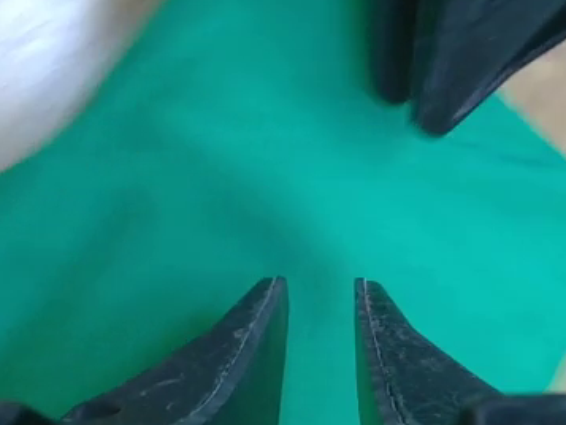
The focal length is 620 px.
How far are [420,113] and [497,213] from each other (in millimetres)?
98

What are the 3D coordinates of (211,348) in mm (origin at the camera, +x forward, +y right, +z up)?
(99, -11, -21)

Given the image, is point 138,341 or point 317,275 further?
point 317,275

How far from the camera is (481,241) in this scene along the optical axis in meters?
0.25

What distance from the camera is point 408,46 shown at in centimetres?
18.0

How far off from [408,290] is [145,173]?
106mm

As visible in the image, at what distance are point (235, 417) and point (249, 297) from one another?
5.3 cm

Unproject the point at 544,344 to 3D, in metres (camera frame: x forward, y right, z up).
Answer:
(0.271, 0.119, -0.060)

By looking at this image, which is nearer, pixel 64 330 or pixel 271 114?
pixel 64 330

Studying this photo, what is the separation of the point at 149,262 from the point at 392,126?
0.327 feet

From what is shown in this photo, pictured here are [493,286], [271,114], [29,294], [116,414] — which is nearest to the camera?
[116,414]

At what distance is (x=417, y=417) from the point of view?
68mm

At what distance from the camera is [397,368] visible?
0.09 metres

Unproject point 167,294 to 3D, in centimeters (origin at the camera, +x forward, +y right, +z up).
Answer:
(18.5, -3.3, -2.4)

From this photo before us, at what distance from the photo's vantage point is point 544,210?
0.27 metres

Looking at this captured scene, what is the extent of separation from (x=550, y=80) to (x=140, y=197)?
0.649 feet

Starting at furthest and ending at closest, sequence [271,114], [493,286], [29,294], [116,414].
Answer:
[493,286]
[271,114]
[29,294]
[116,414]

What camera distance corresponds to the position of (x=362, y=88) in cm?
21.8

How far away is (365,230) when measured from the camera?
219mm

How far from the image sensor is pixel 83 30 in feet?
0.57

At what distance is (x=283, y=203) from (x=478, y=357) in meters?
0.11

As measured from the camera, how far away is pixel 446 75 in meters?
0.17

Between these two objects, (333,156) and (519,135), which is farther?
(519,135)
